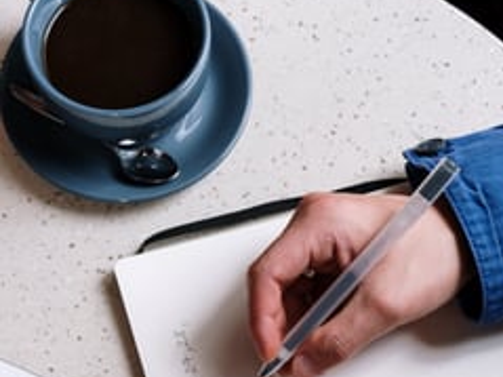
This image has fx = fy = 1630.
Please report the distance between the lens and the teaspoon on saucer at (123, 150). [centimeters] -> around 88 cm
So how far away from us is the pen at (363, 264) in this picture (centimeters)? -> around 84 cm
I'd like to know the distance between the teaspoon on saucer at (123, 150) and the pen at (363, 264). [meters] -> around 0.15 m
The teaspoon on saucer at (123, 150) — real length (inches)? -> around 4 in
